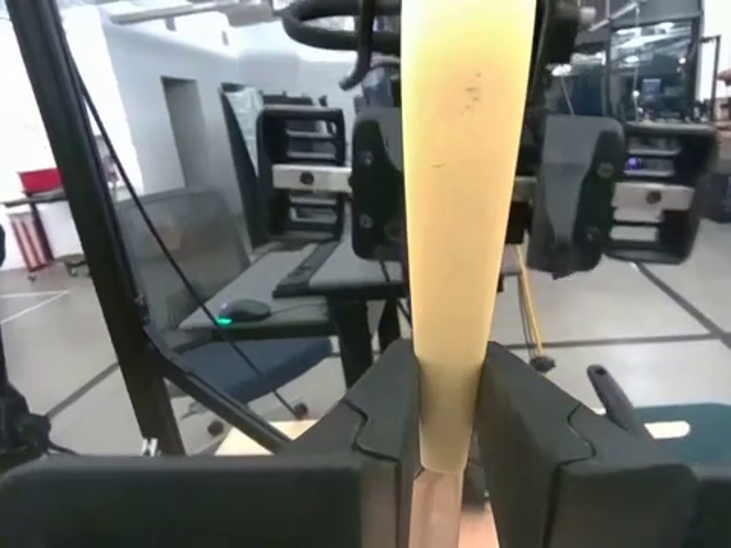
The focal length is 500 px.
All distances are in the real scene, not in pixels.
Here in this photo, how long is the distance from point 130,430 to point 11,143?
13.368 ft

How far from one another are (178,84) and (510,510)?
6.00m

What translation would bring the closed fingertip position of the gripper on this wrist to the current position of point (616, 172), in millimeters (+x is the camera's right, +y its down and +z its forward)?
(74, -57, 69)

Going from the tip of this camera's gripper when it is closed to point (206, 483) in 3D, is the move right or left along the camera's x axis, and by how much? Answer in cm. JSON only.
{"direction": "left", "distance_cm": 3.1}

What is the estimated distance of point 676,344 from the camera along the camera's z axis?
2550mm

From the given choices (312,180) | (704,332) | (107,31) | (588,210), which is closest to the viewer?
(588,210)

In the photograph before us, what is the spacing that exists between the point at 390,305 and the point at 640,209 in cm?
106.9

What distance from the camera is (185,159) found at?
5.53 m

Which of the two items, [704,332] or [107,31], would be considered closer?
[704,332]

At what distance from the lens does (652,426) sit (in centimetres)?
54.2

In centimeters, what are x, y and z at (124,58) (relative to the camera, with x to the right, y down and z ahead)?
(-242.6, -218.3, 519.9)

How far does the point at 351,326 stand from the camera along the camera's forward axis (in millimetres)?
1105

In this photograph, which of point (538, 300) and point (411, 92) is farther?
point (538, 300)

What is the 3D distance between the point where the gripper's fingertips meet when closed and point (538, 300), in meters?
3.50

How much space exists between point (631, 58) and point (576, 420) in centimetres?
596.5

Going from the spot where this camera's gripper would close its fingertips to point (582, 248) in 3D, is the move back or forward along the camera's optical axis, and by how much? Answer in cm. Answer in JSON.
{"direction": "forward", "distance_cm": 8.0}

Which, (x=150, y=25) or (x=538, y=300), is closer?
(x=538, y=300)

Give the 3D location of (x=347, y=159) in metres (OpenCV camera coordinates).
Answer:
(-0.007, -0.050, 0.218)

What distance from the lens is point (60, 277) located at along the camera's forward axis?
5389 mm

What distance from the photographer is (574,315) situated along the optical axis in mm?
3067

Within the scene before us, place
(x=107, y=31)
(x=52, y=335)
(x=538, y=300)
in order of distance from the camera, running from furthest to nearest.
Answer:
(x=107, y=31) → (x=52, y=335) → (x=538, y=300)

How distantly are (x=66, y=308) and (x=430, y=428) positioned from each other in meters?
5.14

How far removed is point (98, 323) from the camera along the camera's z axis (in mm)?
4006

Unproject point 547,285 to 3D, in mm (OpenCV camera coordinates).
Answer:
(1388, 87, 3647)

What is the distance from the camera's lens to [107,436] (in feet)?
7.95

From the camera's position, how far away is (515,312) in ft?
10.47

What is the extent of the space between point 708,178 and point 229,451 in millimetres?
737
